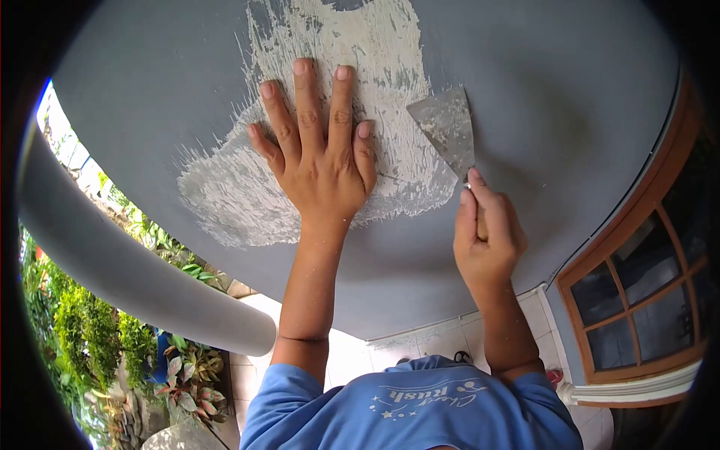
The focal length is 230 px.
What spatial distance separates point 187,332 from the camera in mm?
982

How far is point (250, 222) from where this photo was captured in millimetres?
276

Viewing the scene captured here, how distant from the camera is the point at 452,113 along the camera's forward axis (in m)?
0.19

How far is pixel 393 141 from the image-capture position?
0.22 metres

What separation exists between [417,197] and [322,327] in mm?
235

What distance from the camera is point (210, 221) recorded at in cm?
25.4

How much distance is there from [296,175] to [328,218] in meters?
0.06

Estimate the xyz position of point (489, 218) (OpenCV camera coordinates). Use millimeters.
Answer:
(106, -11, 187)

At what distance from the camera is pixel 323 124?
0.18m

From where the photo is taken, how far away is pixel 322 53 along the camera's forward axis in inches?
5.27

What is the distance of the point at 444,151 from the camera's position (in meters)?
0.20

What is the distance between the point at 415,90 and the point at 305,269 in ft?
0.76

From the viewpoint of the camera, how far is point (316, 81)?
0.15m

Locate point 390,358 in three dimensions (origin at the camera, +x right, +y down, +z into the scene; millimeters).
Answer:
(119, 774, 1240)

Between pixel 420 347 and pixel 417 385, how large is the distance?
114.2 cm

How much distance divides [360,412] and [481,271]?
0.690 ft

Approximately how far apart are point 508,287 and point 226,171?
1.126 ft

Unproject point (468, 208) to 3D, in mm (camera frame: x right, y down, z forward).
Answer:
(91, -21, 203)
